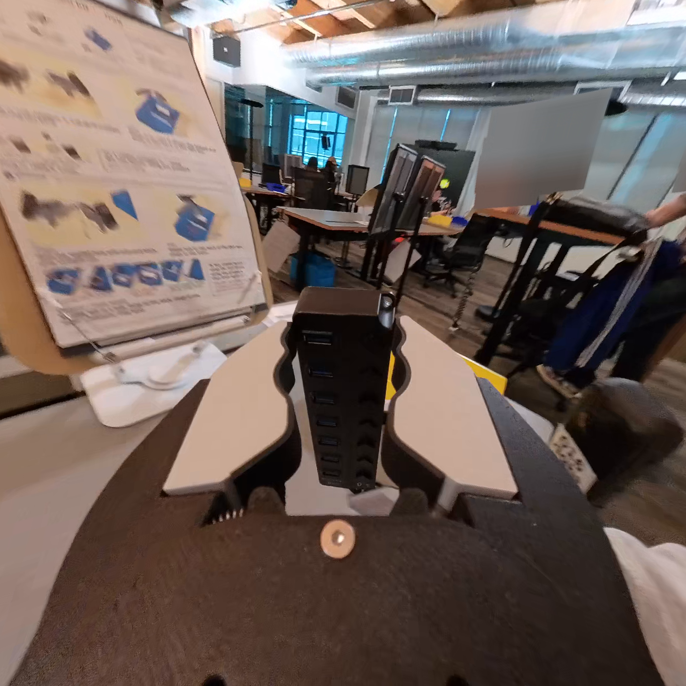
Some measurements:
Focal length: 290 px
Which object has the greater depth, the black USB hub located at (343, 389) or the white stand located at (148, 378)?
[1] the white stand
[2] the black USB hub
[1] the white stand
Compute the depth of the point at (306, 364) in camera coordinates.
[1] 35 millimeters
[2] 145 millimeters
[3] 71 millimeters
[2] 145 millimeters
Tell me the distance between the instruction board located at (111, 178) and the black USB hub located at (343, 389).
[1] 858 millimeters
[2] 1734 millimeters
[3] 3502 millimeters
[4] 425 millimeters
[4] 425 millimeters
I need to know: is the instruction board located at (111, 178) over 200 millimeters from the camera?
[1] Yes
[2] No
[1] Yes
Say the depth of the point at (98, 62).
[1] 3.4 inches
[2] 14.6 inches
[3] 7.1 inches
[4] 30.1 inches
[2] 14.6 inches
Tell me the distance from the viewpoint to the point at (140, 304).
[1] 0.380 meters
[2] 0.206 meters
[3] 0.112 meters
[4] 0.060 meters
[1] 0.380 meters
